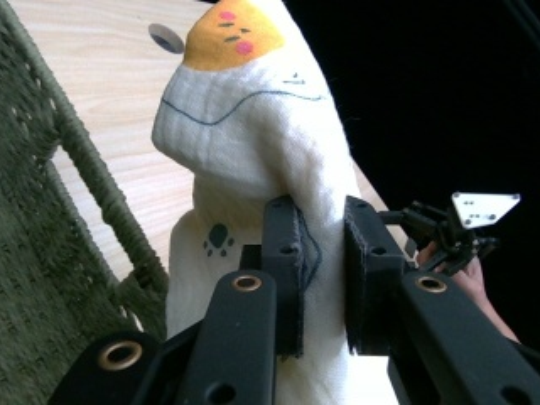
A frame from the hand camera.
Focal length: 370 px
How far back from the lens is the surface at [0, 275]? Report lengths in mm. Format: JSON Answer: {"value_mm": 228}
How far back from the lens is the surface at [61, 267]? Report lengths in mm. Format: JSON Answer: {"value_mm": 232}
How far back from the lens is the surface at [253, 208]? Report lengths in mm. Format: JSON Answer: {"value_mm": 116}
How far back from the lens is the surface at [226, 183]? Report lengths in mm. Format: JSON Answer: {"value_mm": 110}
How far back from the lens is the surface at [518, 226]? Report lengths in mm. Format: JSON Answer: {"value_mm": 1264}
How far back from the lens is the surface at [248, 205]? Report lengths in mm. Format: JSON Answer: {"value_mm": 116}
